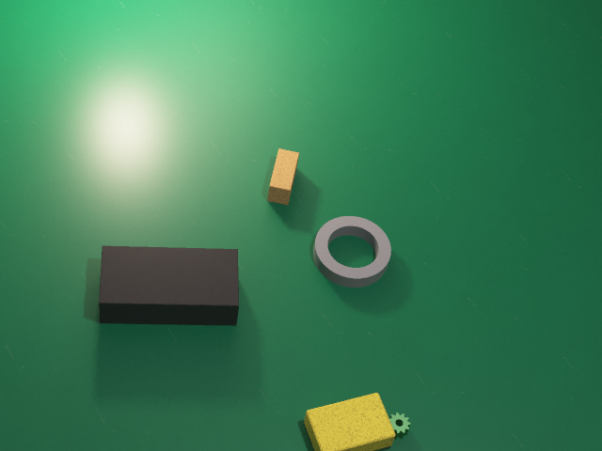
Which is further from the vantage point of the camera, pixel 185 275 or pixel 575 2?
pixel 575 2

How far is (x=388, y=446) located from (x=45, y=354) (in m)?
0.479

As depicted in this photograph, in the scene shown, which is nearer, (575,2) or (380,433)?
(380,433)

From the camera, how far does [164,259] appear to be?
66.85 inches

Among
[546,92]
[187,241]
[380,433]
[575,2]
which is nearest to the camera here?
[380,433]

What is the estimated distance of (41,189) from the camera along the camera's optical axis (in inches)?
71.34

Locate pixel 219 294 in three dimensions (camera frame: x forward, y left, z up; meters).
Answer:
(1.674, 0.112, -0.095)

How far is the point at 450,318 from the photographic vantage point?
1758 millimetres

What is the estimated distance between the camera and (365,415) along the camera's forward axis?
1.604 m

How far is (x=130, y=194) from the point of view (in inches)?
71.84

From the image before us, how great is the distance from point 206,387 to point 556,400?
19.23 inches

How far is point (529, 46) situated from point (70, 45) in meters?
0.788

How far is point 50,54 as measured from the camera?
6.488 ft

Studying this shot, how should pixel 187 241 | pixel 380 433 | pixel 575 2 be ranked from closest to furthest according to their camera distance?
pixel 380 433
pixel 187 241
pixel 575 2

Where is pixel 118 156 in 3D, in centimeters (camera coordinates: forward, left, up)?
(186.6, 28.0, 10.6)

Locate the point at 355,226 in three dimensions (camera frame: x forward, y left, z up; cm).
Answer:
(180.9, -8.1, -0.2)

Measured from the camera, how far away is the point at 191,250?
67.43 inches

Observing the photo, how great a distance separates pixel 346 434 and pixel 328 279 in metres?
0.272

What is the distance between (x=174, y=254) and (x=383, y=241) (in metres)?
0.314

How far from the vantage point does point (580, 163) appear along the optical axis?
1.968 m

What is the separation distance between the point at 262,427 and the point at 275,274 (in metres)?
0.249

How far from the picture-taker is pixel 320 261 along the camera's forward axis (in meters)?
1.766

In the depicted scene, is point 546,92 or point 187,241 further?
point 546,92
